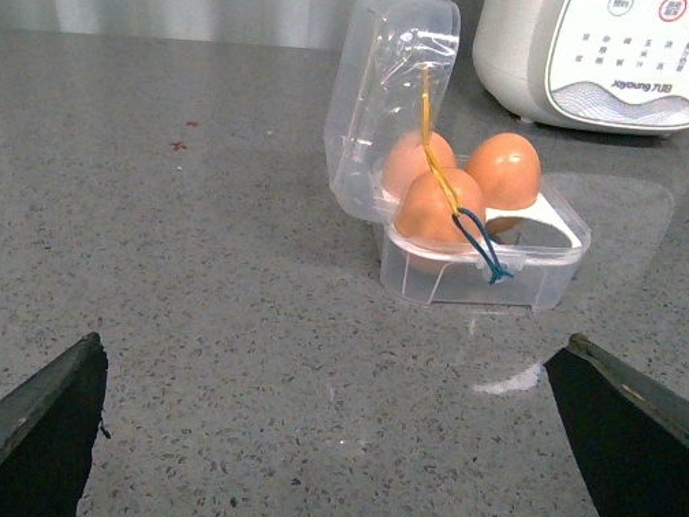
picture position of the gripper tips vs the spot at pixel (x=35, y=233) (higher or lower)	Lower.
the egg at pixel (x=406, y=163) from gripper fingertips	19 cm.
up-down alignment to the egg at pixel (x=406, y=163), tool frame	3 cm down.
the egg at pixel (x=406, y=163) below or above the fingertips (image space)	Above.
